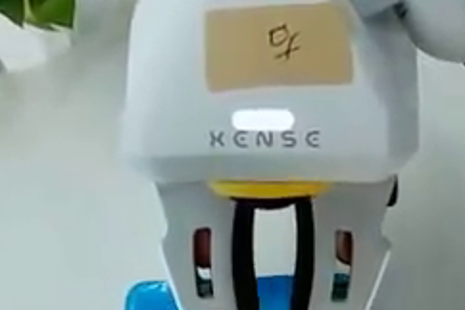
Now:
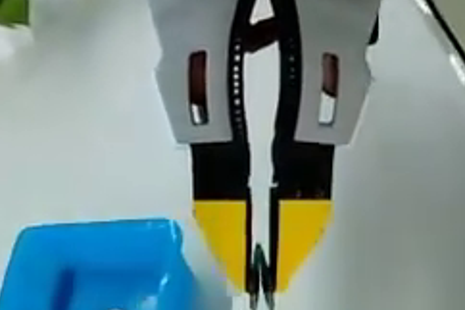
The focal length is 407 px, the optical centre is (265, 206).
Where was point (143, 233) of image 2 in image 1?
hidden
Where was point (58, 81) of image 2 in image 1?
[111, 93]
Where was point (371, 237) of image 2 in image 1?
out of view
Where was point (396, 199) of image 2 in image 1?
out of view
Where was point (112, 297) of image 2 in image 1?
out of view
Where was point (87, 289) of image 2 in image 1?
out of view
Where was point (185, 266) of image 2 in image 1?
out of view
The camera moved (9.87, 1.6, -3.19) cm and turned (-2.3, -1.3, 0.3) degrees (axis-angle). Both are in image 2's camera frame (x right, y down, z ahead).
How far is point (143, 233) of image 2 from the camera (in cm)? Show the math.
Match in image 1: hidden, so can't triangulate
Estimated depth ≈ 23.8 cm
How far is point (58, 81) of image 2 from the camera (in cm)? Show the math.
Match in image 1: (111, 93)
Lens distortion: too large to triangulate
Estimated depth ≈ 44.7 cm
